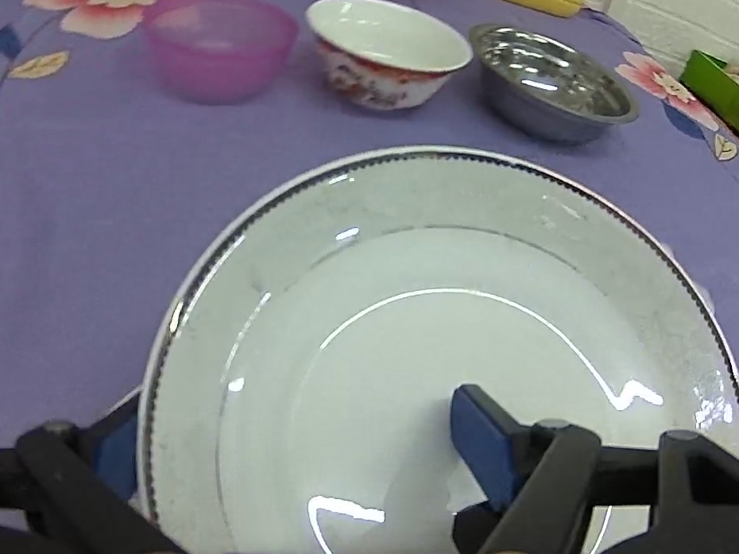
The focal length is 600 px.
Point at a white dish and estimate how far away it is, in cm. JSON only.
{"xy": [315, 346], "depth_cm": 15.4}
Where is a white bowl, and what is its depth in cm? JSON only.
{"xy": [394, 76], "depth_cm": 34.4}
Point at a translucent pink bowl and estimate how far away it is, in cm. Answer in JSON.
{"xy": [200, 52], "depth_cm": 31.7}
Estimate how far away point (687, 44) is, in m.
0.88
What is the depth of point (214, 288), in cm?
14.2
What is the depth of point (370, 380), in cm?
15.4
